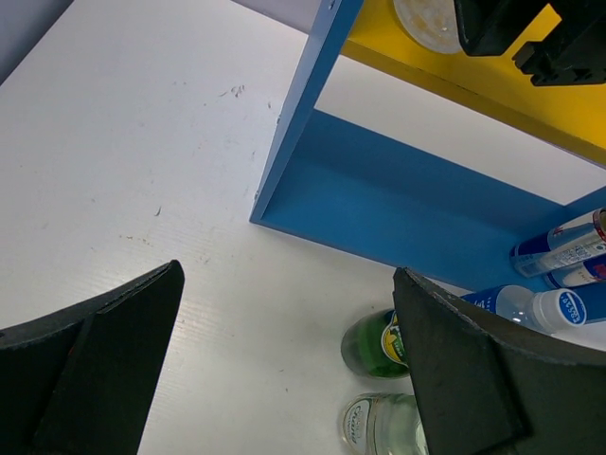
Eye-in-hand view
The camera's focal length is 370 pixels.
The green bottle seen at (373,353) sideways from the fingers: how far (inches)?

2.9 in right, roughly.

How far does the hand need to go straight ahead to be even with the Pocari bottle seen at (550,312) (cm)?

4.9 cm from the fingertips.

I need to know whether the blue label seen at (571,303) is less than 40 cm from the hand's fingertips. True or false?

true

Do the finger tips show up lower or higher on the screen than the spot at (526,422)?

The finger tips are higher in the frame.

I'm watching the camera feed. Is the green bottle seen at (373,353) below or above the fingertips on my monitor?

In the image, the green bottle seen at (373,353) is below the fingertips.

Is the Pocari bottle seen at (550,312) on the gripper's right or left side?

Should be right.

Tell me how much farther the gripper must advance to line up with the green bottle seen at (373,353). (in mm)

52 mm from the fingertips.

